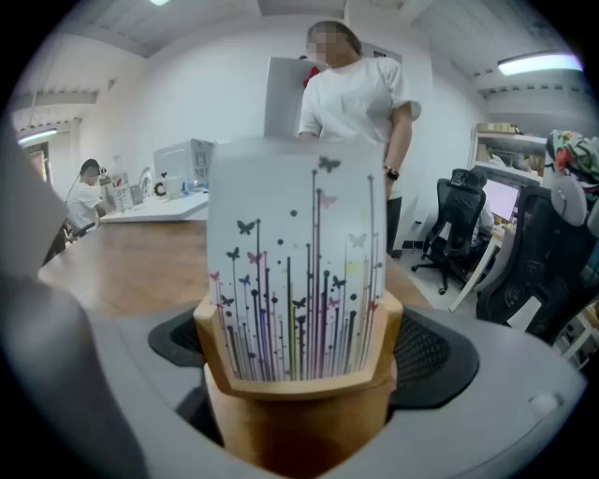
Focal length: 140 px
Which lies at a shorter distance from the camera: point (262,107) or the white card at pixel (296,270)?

the white card at pixel (296,270)

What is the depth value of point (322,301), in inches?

It's roughly 3 inches from the lens.

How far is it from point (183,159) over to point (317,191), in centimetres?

About 84 centimetres apart.

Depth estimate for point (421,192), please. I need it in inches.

It's roughly 50 inches from the lens.

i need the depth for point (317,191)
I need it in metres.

That's 0.08 metres.

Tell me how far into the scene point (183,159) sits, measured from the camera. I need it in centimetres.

54 centimetres, roughly.

